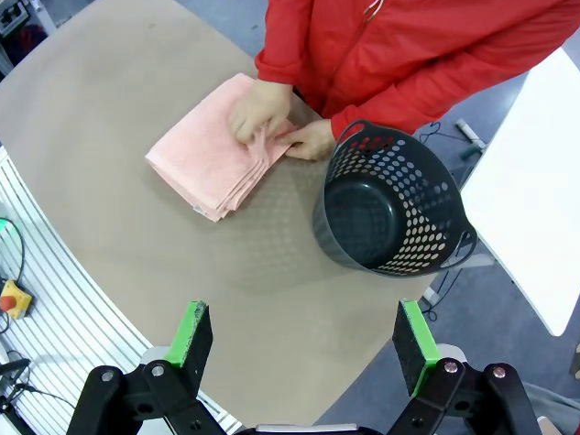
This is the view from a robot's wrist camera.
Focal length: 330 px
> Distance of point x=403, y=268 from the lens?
Approximately 0.566 meters
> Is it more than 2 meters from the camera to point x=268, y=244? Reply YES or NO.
NO
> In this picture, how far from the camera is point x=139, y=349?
Approximately 0.706 meters
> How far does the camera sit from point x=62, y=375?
Approximately 0.653 meters
